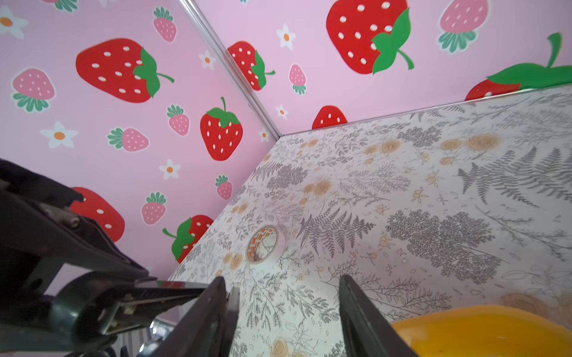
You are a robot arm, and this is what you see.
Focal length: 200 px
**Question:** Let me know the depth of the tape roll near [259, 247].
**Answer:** 18.5 in

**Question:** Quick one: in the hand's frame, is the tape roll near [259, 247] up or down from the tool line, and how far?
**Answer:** Down 10.6 in

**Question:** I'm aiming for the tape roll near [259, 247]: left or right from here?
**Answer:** Left

